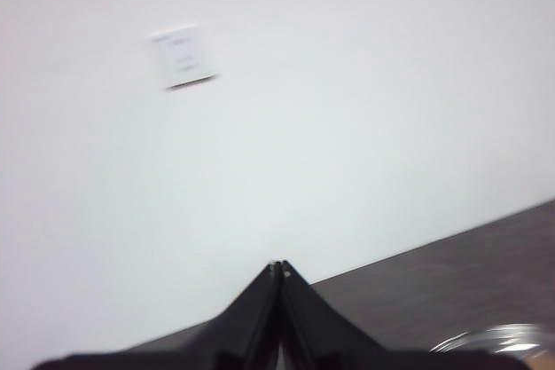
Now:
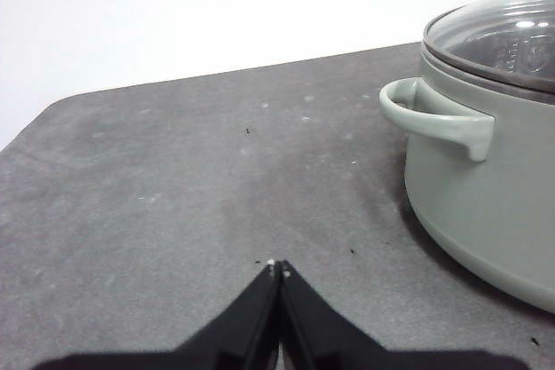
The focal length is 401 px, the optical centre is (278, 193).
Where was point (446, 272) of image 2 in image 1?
out of view
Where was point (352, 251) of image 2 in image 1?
out of view
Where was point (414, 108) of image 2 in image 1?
out of view
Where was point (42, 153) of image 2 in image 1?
out of view
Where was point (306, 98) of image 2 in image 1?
hidden
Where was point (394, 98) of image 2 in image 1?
out of view
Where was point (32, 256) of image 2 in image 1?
out of view
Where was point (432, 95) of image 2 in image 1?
out of view
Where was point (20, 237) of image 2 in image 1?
out of view
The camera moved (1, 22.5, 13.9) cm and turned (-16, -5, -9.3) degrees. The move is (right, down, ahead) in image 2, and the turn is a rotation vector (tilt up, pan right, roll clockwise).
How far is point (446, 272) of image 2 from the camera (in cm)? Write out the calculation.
Match in image 1: out of view, so can't triangulate
Estimated depth ~ 28.0 cm
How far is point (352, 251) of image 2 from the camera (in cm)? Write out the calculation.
Match in image 1: out of view, so can't triangulate
Estimated depth ~ 31.0 cm
